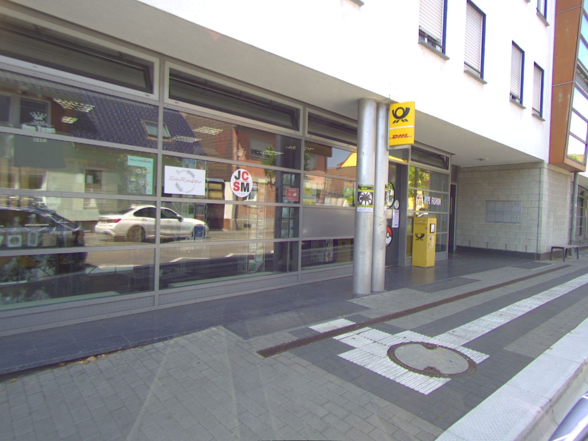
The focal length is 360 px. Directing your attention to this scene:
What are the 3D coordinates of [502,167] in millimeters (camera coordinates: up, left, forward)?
(1701, -7022, 12120)

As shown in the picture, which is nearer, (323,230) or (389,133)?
(389,133)

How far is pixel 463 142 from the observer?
906cm

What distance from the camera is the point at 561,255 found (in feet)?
41.1

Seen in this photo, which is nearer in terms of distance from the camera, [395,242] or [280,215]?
[280,215]

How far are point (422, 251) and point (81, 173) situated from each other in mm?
7467

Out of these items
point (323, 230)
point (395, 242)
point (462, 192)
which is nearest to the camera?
point (323, 230)

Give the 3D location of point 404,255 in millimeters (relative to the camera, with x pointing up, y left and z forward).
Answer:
(-827, -2719, 8926)

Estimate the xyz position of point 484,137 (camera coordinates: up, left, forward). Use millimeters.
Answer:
(1880, -4462, 8440)

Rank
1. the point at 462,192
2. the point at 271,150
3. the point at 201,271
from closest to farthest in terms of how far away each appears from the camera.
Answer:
the point at 201,271
the point at 271,150
the point at 462,192

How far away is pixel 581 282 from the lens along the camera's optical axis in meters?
7.30

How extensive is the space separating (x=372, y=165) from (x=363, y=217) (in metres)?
0.81

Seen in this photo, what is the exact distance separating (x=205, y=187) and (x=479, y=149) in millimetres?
8086

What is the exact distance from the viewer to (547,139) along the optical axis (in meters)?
11.1

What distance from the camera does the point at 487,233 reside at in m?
12.5

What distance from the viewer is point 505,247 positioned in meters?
12.1

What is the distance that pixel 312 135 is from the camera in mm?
6379

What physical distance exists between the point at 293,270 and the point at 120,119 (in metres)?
4.23

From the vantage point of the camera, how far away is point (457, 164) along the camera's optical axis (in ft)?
43.2

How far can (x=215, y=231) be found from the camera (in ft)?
30.8

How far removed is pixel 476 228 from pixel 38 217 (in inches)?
503

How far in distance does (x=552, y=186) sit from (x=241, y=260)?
10.7 meters

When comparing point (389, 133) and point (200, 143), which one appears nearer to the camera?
point (389, 133)
